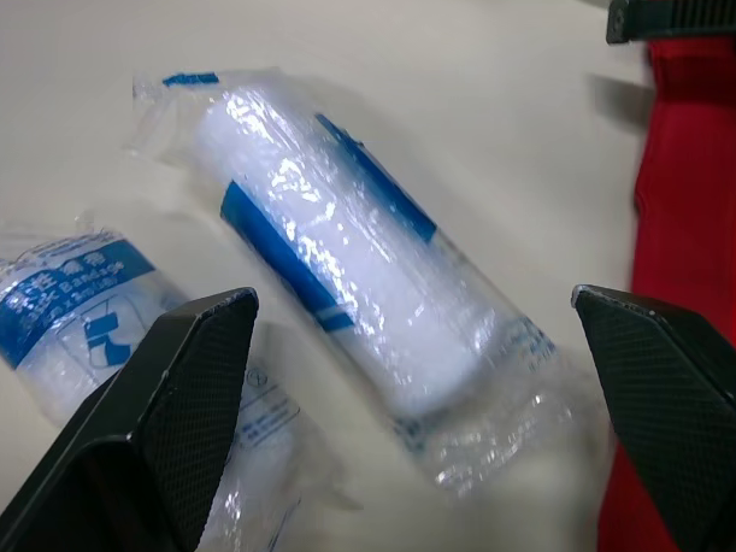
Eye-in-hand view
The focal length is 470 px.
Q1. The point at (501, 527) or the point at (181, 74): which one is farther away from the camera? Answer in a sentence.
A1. Comparing the point at (501, 527) with the point at (181, 74), the object at greater depth is the point at (181, 74).

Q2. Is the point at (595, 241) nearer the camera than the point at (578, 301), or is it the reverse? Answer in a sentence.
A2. Measured from the camera, the closer of the point at (595, 241) and the point at (578, 301) is the point at (578, 301).

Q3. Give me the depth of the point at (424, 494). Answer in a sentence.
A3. The depth of the point at (424, 494) is 106 mm.

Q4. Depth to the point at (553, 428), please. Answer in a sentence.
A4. The point at (553, 428) appears at a camera distance of 110 mm.

